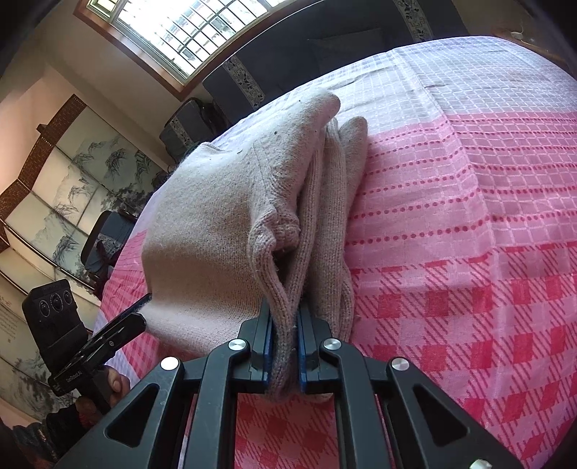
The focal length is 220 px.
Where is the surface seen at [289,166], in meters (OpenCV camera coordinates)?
(0.001, -0.047, 0.125)

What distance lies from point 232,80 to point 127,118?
1.343m

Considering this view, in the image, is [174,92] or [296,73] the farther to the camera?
[174,92]

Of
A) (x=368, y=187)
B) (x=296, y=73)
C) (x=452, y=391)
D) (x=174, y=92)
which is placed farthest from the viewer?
(x=174, y=92)

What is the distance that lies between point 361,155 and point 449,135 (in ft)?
0.264

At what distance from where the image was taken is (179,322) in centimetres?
14.7

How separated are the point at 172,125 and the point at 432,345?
6.494ft

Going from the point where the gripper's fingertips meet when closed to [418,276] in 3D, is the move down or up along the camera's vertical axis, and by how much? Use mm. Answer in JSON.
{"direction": "up", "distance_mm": 21}

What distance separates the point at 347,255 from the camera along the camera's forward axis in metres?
0.138

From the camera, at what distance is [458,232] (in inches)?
3.86

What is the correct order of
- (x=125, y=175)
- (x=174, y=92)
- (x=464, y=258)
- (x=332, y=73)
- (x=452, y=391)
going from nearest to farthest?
1. (x=452, y=391)
2. (x=464, y=258)
3. (x=332, y=73)
4. (x=174, y=92)
5. (x=125, y=175)

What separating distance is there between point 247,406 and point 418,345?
0.112m

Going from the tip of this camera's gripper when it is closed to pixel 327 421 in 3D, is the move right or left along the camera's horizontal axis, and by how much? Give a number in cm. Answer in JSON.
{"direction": "right", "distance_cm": 2.0}

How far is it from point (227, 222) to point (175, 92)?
6.184 ft

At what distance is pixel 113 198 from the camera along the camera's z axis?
5.245ft

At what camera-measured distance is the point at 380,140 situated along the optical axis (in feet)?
0.564

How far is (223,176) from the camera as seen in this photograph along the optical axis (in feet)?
0.578

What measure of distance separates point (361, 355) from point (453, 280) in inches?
2.50

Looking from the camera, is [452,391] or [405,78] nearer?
[452,391]

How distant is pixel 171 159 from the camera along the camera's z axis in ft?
6.434

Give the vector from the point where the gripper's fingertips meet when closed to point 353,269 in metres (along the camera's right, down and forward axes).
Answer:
(0.038, -0.023, 0.001)

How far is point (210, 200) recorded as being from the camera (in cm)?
17.2

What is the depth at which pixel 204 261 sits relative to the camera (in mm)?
154

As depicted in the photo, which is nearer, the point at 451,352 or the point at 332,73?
the point at 451,352

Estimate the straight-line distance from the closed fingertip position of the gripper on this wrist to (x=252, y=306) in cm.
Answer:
2.2

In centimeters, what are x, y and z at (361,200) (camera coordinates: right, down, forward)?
(5.3, -3.3, 15.3)

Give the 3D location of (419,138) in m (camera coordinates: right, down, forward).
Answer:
(0.109, -0.089, 0.145)
